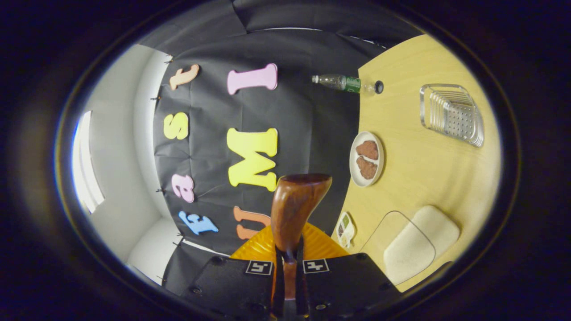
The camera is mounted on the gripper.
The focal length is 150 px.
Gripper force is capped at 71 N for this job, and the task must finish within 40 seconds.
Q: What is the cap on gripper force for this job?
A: The gripper force is capped at 71 N.
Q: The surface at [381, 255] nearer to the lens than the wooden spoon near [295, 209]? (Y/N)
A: N
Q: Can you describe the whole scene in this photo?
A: A wide fisheye view, turned on its side, shows a light wooden table with a bottle, a metal wire container, a white plate of brown food-like pieces and a pale board-like item. Behind the table is a black sheet with large colorful letters on it. A glossy brown wooden object sticks up from the gripper at the bottom of the photo.
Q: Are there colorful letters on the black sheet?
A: Yes, there are several colorful letters on the black sheet.
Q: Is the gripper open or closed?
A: The gripper looks closed around a brown wooden object.
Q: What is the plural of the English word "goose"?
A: Geese
